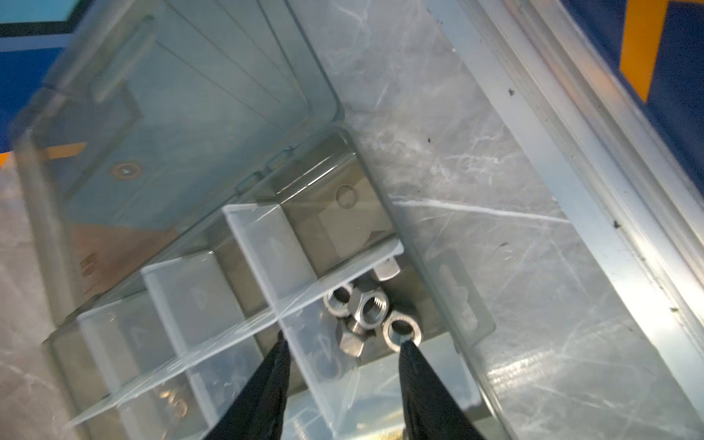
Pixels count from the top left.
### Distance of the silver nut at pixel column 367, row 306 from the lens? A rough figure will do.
approximately 159 millimetres

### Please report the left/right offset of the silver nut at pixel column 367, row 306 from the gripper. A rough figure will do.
14 millimetres to the right

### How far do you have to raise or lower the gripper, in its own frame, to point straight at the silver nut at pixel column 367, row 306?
32 millimetres down

